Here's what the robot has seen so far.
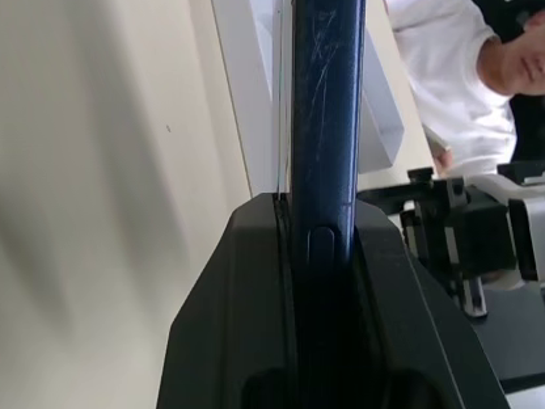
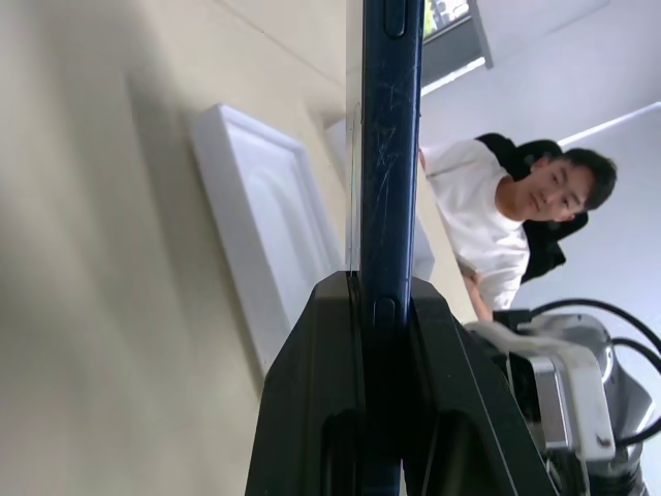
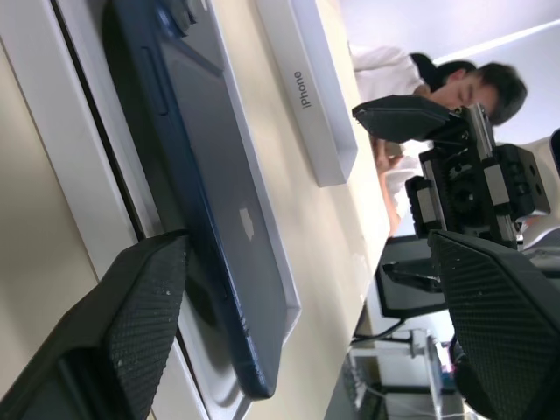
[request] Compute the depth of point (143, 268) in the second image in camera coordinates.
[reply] ~15.5 cm.
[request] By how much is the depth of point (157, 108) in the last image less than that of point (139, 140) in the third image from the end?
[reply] 8.2 cm.
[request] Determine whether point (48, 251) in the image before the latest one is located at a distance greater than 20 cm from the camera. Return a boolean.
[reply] False
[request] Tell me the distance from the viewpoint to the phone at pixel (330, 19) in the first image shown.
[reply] ~6.8 cm.
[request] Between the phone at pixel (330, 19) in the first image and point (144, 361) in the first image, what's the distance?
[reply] ~12.2 cm.
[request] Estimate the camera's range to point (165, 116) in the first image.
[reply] ~19.3 cm.
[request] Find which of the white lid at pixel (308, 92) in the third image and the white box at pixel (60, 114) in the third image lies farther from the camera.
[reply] The white lid.
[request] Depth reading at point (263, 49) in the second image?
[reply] ~30.6 cm.
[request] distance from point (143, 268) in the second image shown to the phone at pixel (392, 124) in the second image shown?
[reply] ~12.2 cm.
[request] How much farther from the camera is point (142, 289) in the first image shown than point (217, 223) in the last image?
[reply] 6.2 cm.
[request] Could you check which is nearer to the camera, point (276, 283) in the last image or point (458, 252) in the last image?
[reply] Point (458, 252) in the last image.
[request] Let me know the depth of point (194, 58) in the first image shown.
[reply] ~22.0 cm.
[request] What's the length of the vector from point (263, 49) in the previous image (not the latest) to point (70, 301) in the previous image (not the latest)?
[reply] ~24.7 cm.
